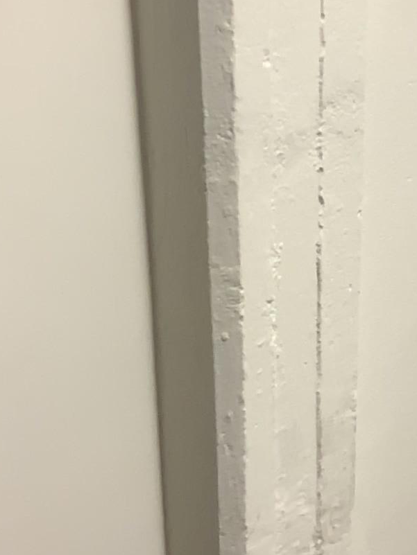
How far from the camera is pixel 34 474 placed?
3.96 ft

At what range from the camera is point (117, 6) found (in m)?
1.09

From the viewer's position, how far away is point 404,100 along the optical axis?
1.32 meters

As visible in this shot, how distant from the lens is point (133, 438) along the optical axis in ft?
4.31

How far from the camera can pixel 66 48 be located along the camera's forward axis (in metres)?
1.06

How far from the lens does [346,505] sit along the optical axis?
1503 millimetres

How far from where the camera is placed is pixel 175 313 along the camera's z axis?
123 centimetres

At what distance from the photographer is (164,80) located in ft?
3.68

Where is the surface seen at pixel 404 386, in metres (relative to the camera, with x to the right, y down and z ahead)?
(0.27, 0.15, 1.52)

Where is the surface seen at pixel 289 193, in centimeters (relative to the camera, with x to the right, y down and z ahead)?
(9, -9, 119)

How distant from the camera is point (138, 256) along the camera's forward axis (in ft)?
4.02
